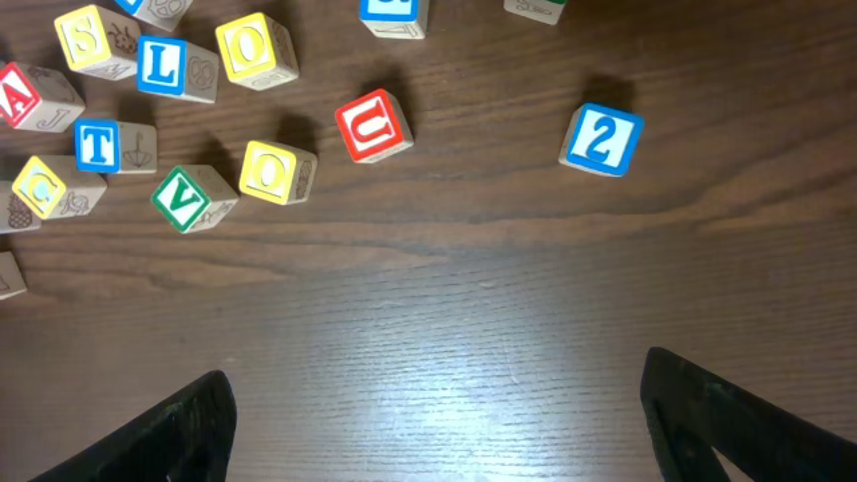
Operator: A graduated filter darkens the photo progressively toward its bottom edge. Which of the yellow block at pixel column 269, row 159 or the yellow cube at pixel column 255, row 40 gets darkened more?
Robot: the yellow block
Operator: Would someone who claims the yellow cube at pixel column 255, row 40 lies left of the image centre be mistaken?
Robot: no
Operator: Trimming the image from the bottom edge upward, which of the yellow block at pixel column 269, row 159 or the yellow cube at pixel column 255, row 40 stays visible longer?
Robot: the yellow cube
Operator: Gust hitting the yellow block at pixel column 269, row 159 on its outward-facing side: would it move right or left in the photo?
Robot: right
